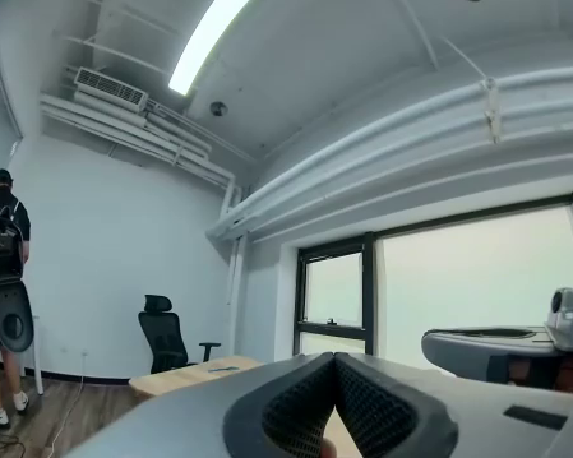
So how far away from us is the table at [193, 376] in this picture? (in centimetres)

Approximately 75.2cm.

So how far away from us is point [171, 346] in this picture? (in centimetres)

Approximately 161.7cm.

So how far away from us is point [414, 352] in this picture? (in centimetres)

Approximately 103.4cm.

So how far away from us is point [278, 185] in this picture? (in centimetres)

Approximately 147.2cm.

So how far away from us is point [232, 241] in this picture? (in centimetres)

Approximately 288.6cm.

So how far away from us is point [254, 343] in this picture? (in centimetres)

Approximately 198.2cm.

